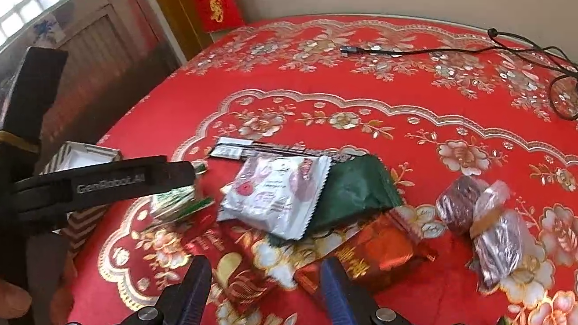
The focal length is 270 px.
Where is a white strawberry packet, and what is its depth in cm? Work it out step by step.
Pixel: (274, 194)
Opposite edges: (262, 230), (283, 156)
Size in pixels = sqrt((283 - 262)^2 + (230 - 156)^2) = 77 px
Physical size: about 5.6 cm
Distance = focal length * physical size / size in pixels = 270 * 5.6 / 77 = 19.6 cm
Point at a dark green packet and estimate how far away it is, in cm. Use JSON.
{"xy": [360, 188], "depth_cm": 18.0}
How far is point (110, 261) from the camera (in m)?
0.229
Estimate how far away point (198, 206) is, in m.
0.214
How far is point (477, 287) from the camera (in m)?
0.124
